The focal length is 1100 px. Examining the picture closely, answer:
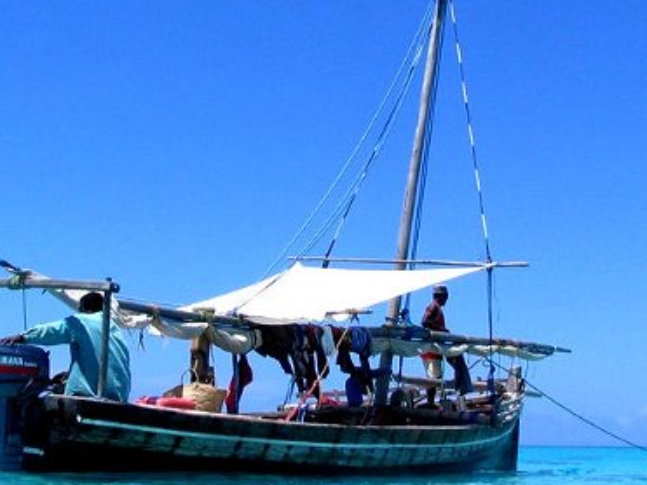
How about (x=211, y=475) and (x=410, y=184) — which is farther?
(x=410, y=184)

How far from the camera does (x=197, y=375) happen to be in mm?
16228

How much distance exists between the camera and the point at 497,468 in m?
22.0

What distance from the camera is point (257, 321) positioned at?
54.9 feet

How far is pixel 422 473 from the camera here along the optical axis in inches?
720

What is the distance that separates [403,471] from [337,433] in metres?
2.17

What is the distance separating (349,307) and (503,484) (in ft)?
13.2

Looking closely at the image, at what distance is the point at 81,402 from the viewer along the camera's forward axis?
44.7 ft

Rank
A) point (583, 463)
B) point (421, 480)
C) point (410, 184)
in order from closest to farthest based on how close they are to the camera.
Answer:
1. point (421, 480)
2. point (410, 184)
3. point (583, 463)

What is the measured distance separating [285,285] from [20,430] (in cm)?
653

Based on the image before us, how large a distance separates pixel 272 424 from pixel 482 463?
270 inches

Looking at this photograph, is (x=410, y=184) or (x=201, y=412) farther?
(x=410, y=184)

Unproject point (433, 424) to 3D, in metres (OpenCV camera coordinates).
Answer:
(1.94, 3.21, 19.44)

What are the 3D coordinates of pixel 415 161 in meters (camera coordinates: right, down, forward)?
(1.86, -1.63, 22.04)

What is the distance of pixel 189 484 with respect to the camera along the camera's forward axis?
45.4 feet

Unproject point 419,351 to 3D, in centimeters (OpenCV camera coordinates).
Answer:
(161, 183, 1845)

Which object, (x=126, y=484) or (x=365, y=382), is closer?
(x=126, y=484)

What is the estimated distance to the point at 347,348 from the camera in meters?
17.7

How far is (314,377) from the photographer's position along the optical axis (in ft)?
58.4

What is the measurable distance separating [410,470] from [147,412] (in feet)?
18.3

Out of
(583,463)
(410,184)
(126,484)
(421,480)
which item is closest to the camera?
(126,484)

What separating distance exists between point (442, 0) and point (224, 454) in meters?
12.0

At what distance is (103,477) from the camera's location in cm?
1389
